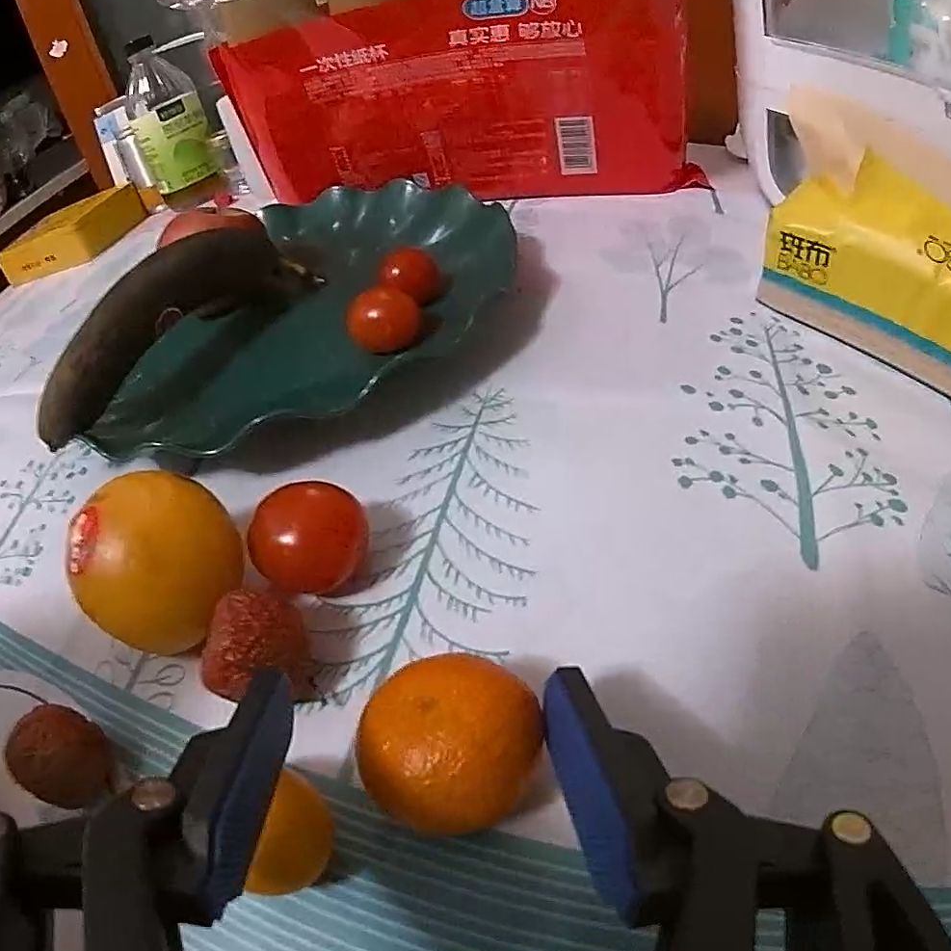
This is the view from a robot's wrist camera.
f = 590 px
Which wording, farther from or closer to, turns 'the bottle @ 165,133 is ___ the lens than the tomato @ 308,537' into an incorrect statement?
Closer to.
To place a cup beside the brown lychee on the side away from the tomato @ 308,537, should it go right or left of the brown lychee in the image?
Left.
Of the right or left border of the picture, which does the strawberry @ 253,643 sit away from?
Right.
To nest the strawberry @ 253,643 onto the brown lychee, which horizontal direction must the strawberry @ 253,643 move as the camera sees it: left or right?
Left.
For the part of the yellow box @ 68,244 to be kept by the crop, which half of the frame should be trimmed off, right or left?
Right.
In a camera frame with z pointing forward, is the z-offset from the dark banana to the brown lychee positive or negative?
Negative.
